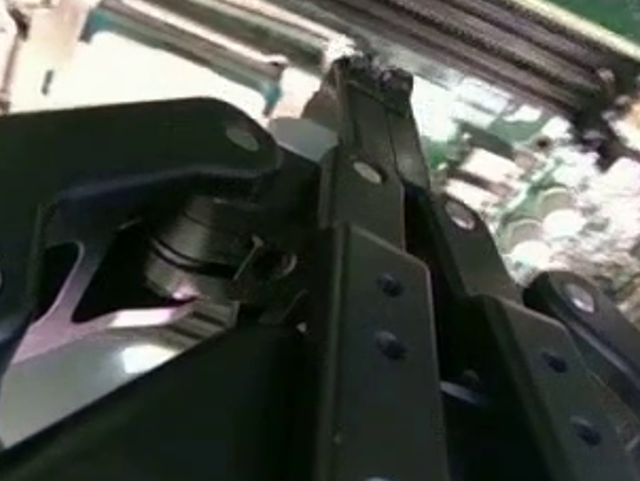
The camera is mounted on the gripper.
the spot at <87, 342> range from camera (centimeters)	25.2
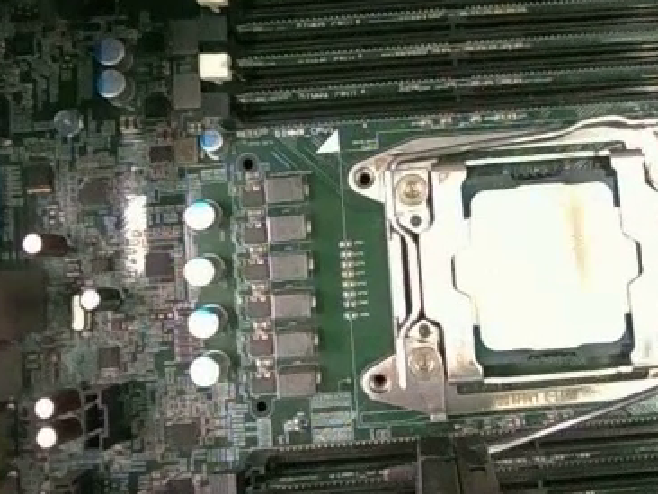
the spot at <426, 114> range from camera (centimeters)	19.5
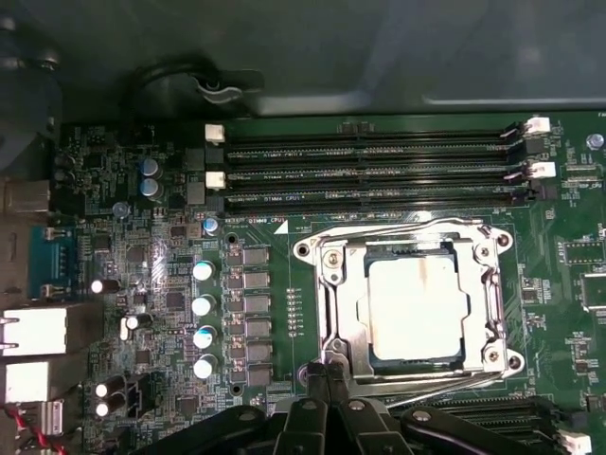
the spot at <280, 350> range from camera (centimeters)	16.6
